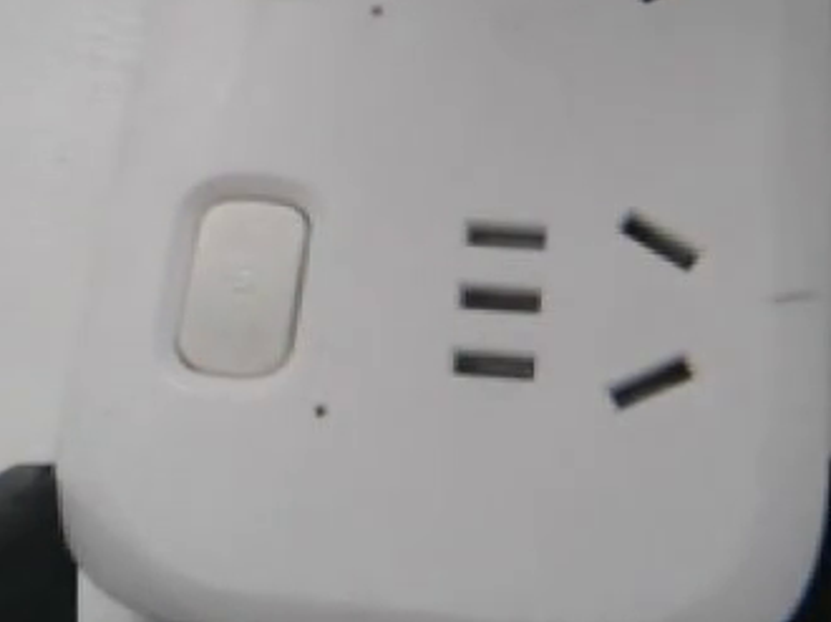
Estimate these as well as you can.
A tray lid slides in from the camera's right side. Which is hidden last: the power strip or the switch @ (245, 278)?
the switch

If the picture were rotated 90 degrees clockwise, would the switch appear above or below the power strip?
above

